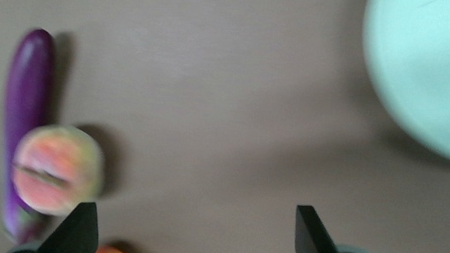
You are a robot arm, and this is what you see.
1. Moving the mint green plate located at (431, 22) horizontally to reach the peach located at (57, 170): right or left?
Left.
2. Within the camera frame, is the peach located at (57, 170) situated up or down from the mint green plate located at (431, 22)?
Down.
